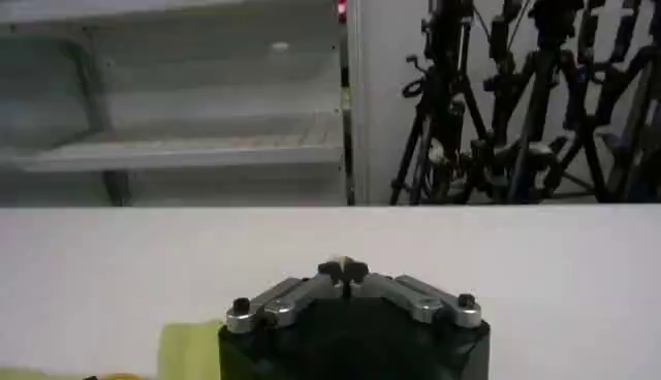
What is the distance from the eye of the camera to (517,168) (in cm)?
89.3

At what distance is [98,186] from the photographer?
1.286m

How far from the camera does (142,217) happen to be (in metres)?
0.395

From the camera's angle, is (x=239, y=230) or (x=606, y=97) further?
(x=606, y=97)

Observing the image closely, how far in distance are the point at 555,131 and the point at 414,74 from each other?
0.477 metres

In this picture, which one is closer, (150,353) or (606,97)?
(150,353)

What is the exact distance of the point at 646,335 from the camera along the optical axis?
200 millimetres

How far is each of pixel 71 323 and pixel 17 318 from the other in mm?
48

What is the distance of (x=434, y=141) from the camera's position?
87.9cm

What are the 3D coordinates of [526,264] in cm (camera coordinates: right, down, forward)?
(15.1, 5.4, 26.7)

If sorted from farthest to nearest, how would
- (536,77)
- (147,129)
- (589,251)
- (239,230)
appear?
(147,129)
(536,77)
(239,230)
(589,251)

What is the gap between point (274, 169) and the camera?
1.227m

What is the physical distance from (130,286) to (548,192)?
1.090m

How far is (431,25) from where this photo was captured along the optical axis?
83.7 cm

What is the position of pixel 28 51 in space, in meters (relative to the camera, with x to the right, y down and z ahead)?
(-0.928, -0.440, 1.027)

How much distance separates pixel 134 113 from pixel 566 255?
1363mm

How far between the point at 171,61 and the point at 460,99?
937mm

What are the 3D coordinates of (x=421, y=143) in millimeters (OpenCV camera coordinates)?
(227, -140, 892)

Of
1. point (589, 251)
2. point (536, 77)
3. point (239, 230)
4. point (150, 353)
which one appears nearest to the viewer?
point (150, 353)

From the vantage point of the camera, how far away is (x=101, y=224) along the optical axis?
38.4 cm

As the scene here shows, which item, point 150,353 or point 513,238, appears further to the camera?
point 513,238

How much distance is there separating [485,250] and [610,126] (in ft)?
3.478

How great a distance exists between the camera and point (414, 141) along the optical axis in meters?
1.085
